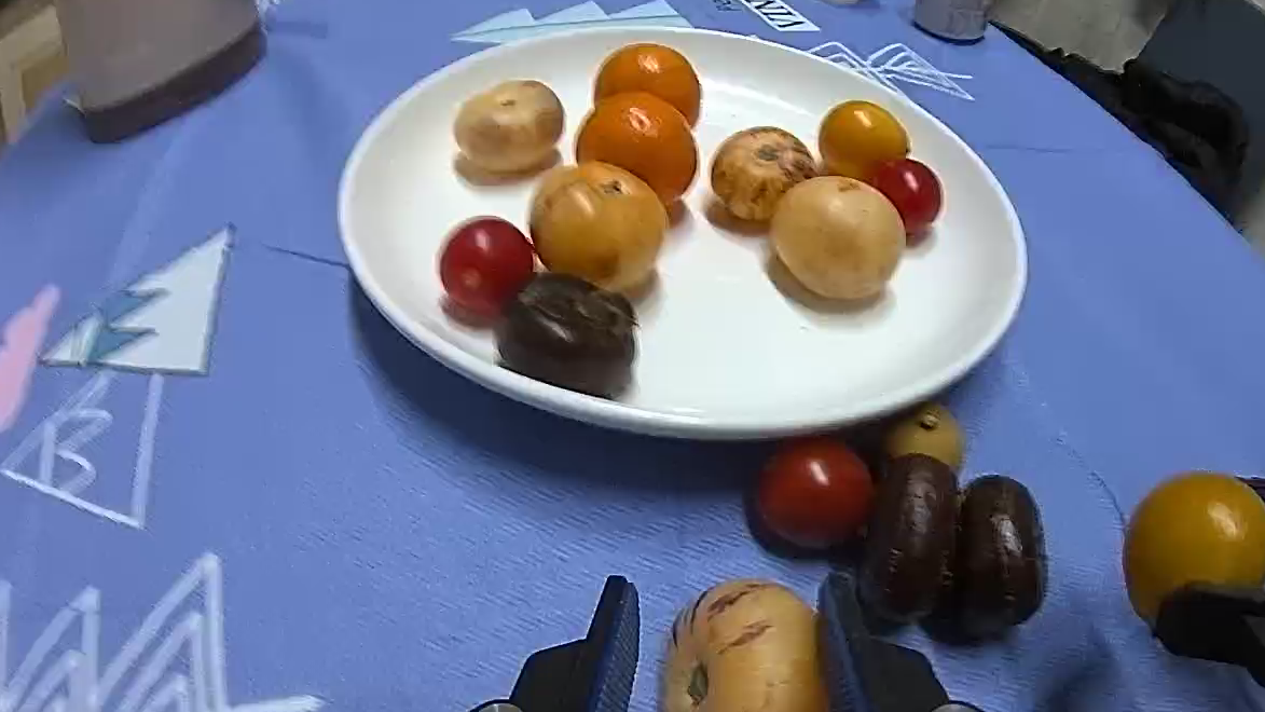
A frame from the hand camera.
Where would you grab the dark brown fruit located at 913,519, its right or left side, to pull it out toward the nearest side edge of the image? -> right
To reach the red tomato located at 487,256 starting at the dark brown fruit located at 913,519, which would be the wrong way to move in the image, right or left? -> right
